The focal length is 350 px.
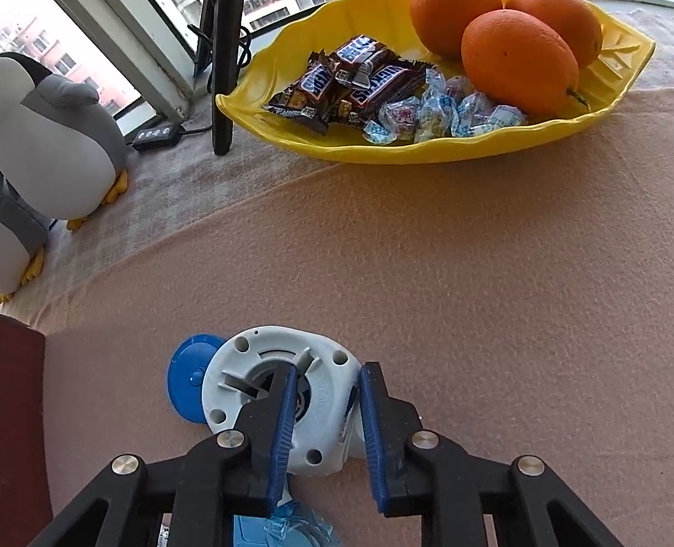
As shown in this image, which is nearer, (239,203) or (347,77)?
(347,77)

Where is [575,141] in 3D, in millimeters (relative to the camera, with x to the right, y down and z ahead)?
(150, -84, 171)

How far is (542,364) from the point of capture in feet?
0.442

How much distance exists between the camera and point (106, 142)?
0.261 meters

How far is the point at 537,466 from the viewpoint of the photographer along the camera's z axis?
0.064m

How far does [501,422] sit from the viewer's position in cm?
13.1

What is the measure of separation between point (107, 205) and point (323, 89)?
0.251m

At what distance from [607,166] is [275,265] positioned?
213mm

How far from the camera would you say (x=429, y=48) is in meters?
0.217

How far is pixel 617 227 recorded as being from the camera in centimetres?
14.4

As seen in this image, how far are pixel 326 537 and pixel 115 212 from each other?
321 millimetres

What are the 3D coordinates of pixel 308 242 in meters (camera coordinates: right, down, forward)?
(-0.016, -0.018, 0.199)

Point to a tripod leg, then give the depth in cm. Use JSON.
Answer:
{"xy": [224, 59], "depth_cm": 20.7}

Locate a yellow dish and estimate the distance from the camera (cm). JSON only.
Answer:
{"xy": [382, 153], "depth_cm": 14.5}

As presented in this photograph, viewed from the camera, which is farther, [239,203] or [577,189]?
[239,203]

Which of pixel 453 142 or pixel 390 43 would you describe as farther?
pixel 390 43

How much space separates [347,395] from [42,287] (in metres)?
0.386

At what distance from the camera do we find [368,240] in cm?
18.8

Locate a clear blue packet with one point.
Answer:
(302, 546)

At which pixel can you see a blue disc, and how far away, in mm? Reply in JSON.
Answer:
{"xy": [187, 375], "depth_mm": 173}

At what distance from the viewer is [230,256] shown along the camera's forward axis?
8.41 inches
